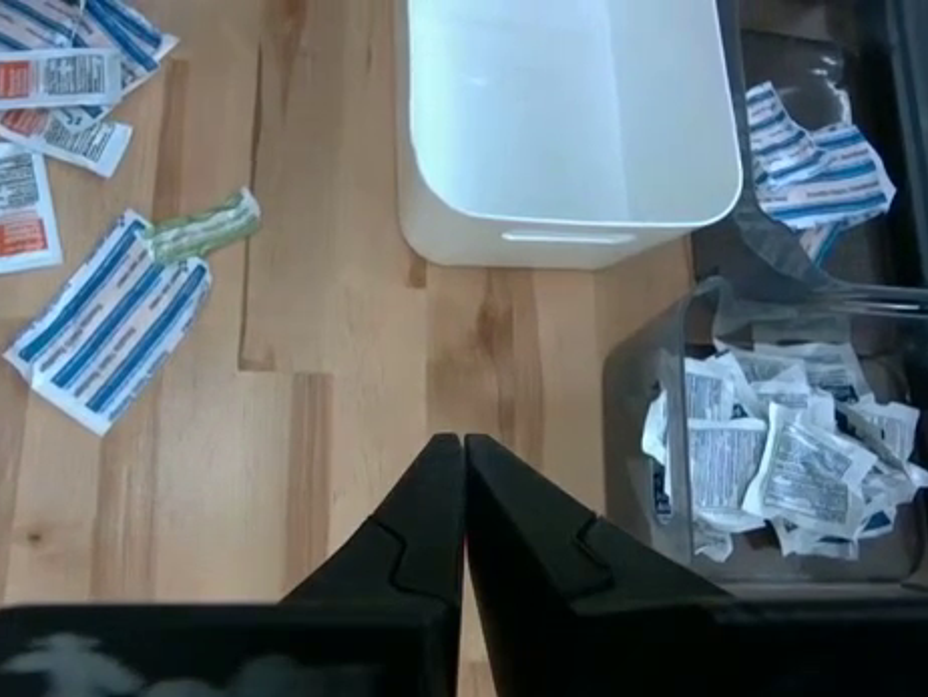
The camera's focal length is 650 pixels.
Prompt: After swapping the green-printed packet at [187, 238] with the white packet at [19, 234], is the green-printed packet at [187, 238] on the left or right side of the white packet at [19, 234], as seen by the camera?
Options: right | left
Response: left

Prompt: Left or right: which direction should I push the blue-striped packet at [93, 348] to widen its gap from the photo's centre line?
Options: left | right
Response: left

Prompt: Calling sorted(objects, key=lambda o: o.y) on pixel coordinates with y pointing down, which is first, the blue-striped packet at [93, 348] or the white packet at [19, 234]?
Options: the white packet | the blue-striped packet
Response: the white packet

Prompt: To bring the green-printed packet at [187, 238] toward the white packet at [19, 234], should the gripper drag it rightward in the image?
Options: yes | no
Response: no

